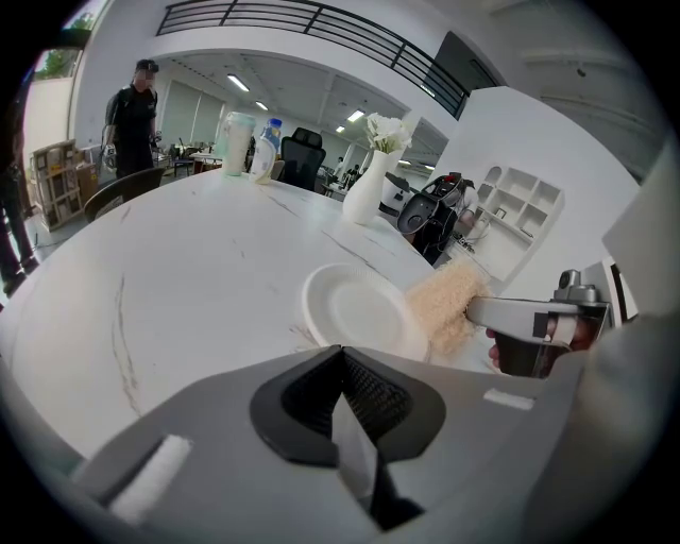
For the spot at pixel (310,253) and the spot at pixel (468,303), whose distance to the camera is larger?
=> the spot at pixel (310,253)
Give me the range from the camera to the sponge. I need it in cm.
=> 13.8 centimetres
